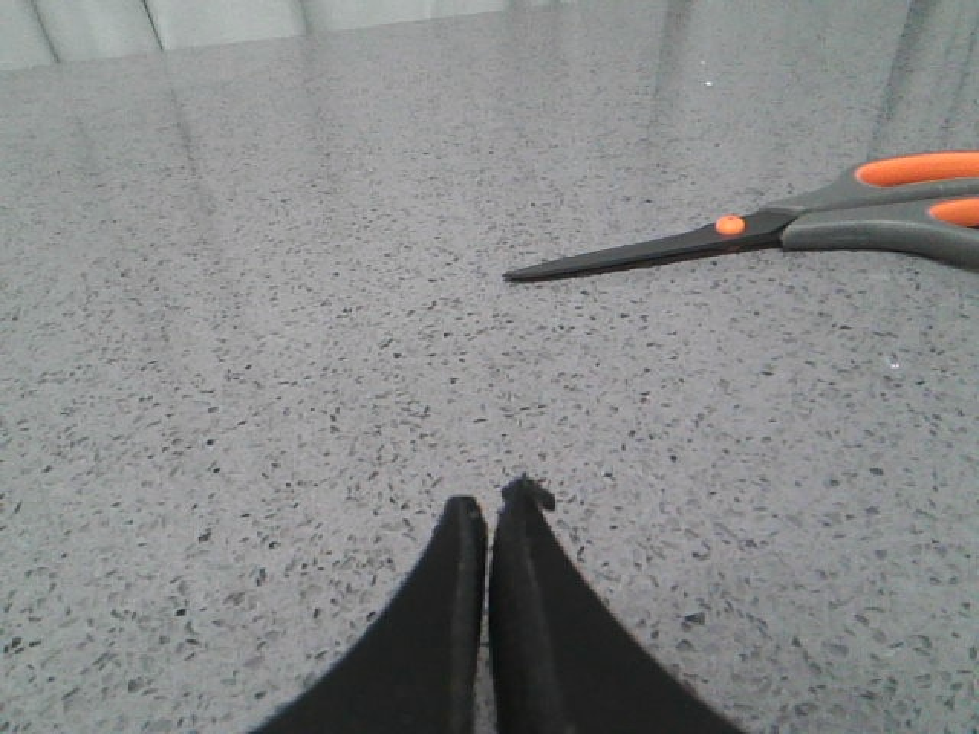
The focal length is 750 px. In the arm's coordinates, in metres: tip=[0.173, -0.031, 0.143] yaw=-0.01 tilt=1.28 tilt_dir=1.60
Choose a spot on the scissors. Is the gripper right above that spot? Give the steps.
Scissors: pixel (912, 205)
Where the gripper would land: (503, 681)
Error right in the picture ~ 0.142 m
Error up in the picture ~ 0.163 m
Picture right, in the arm's axes = (cos(yaw), sin(yaw)) = (cos(-0.01), sin(-0.01)) = (1.000, -0.010)
Picture up, in the arm's axes = (-sin(yaw), cos(yaw)) = (0.010, 1.000)
Move = error right * picture right + error up * picture up = 0.142 * (1.000, -0.010) + 0.163 * (0.010, 1.000) = (0.144, 0.162) m
Target = tip + move = (0.173, -0.031) + (0.144, 0.162) = (0.317, 0.131) m
Distance to move = sqrt(0.144**2 + 0.162**2) = 0.217 m
Lined up (within 0.02 m)? 0.217 >= 0.02, so no
